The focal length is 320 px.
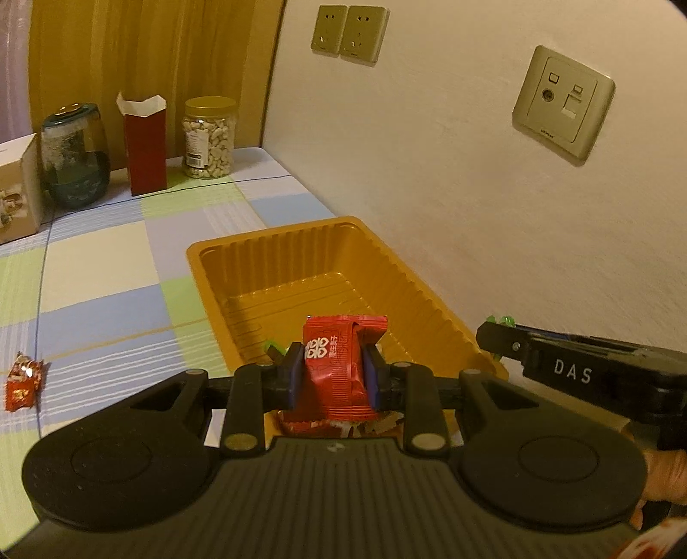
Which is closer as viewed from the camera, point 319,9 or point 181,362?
point 181,362

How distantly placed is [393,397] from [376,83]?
0.415 m

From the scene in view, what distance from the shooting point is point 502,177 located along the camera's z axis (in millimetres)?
288

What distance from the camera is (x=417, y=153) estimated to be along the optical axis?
369 mm

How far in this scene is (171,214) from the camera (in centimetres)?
44.9

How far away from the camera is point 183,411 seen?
0.069m

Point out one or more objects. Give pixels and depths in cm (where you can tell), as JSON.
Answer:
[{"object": "open red box", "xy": [144, 144], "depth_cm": 41.7}, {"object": "small red packet", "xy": [24, 381]}, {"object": "nut jar", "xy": [209, 138], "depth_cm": 49.5}, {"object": "dark glass jar", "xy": [75, 155]}, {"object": "red snack packet", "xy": [339, 366], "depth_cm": 13.4}, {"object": "checked bench", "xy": [107, 275], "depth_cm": 33.3}]

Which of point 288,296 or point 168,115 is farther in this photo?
point 168,115

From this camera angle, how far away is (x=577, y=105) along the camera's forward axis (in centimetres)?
19.4

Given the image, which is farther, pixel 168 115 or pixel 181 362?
pixel 168 115

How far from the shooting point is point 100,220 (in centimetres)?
40.4

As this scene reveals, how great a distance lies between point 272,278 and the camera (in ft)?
1.213

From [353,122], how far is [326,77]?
107 millimetres

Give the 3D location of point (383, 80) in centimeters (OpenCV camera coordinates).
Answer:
(6.6, -25.6, 37.3)

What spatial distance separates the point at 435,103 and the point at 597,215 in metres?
0.217

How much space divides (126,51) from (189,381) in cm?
61.6

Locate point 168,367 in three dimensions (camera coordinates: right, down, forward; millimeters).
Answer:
(-160, 91, 271)

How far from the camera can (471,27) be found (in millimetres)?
249
